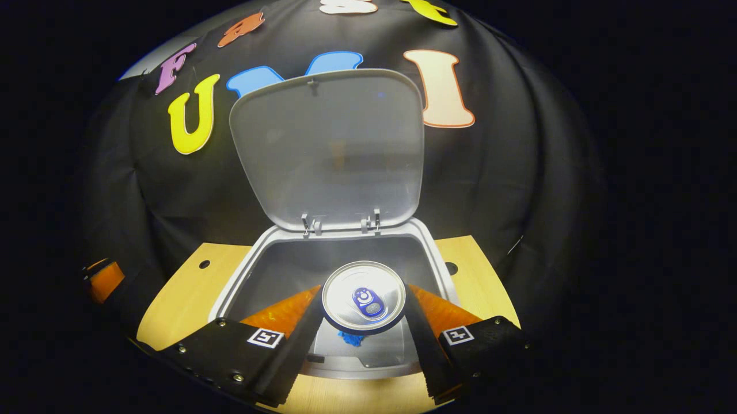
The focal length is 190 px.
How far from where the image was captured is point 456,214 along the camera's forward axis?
540 mm

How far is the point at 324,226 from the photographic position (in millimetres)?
233

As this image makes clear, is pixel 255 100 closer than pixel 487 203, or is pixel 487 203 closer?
pixel 255 100

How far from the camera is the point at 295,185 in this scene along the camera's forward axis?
0.633 feet

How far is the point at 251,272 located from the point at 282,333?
12.7 cm

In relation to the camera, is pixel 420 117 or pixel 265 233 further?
pixel 265 233

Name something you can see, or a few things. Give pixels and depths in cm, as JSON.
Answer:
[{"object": "open garbage bin", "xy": [236, 287], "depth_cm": 13.6}, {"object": "pop can", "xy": [364, 297], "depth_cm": 12.4}]

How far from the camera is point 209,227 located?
53.4cm

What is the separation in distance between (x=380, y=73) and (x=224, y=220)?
0.68 m

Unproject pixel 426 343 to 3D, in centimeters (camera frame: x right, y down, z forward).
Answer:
(3.4, 8.1, 7.1)

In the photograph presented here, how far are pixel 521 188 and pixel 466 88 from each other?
42.6 cm

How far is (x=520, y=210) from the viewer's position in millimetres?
516

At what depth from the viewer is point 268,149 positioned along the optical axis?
0.16 m

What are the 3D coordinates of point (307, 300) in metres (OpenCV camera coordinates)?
(-0.043, 0.075, 0.118)

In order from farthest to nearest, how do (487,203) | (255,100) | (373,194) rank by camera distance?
(487,203)
(373,194)
(255,100)

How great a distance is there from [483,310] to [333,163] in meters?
0.48

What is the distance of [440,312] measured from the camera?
97 millimetres

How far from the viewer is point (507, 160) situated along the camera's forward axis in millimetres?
432
